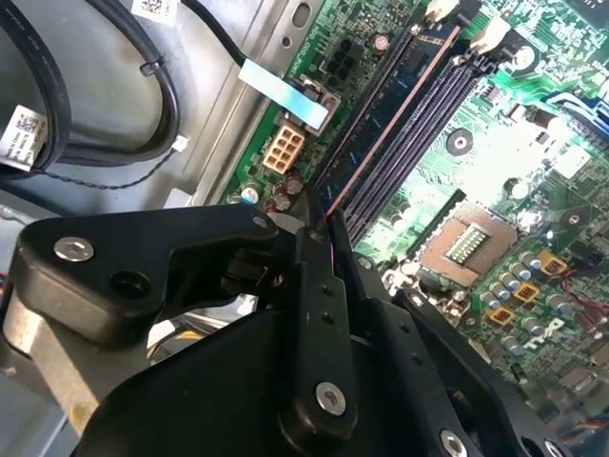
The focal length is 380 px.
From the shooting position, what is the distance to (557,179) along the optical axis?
0.176 m

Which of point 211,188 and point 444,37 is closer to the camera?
point 444,37

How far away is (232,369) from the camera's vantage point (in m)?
0.069

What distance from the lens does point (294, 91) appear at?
0.137m

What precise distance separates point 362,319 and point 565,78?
0.139m

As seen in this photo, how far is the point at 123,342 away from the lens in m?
0.066

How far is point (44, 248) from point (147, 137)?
0.408 feet

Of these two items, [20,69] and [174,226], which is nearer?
[174,226]

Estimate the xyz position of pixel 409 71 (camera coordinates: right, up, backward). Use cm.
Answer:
(3.9, 5.7, -13.7)

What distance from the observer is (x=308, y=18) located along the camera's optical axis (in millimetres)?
151

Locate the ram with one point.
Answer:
[390,128]

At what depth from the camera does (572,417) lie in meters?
0.217

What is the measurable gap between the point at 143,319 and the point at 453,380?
0.076 metres

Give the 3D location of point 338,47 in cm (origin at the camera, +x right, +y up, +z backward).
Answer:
(1.2, 6.5, -13.5)

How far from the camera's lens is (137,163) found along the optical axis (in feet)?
0.590

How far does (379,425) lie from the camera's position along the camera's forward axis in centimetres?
6.8

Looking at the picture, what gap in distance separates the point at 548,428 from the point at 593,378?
19.9 cm

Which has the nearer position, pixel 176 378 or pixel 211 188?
pixel 176 378
